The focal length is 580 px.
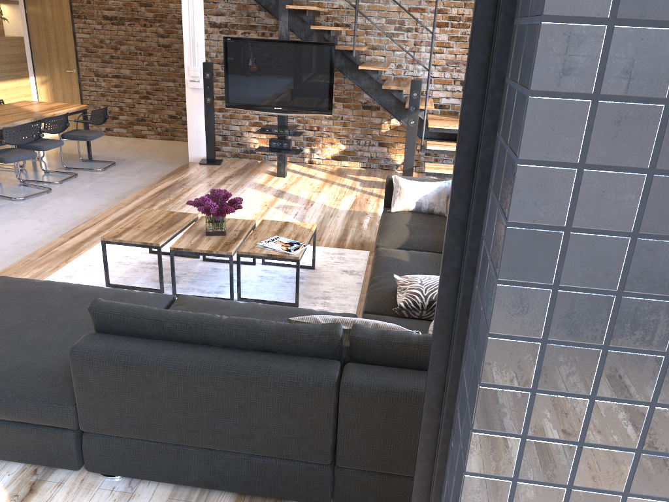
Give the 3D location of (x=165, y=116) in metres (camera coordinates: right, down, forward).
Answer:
(-2.72, -2.32, 9.35)

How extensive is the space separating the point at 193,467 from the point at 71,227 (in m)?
4.00

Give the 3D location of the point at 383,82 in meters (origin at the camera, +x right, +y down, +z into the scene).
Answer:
(0.59, -2.15, 7.01)

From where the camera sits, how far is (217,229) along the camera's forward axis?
3.83 m

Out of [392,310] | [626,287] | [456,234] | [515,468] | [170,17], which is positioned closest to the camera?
[626,287]

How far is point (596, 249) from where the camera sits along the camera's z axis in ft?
1.49

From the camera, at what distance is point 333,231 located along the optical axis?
202 inches

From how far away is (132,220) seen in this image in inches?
159

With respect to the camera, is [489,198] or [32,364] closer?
[489,198]

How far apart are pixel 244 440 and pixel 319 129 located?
573 cm

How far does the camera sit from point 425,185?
14.6 ft

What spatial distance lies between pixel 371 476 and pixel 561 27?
1.91 metres

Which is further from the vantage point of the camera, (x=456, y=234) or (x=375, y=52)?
(x=375, y=52)

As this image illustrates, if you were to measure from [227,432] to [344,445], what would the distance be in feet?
1.40

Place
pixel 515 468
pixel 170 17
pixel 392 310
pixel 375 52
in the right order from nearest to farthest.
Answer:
pixel 515 468 < pixel 392 310 < pixel 375 52 < pixel 170 17

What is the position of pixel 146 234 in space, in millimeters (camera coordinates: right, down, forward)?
(-1230, -163, 3792)

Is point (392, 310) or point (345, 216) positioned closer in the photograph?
point (392, 310)

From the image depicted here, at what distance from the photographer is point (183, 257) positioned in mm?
4381

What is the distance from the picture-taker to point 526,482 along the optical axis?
0.55 m

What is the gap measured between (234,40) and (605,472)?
6.28 meters

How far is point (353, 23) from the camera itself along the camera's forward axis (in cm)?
592

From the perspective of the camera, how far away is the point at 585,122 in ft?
1.39

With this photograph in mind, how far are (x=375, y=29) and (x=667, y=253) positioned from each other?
19.5ft
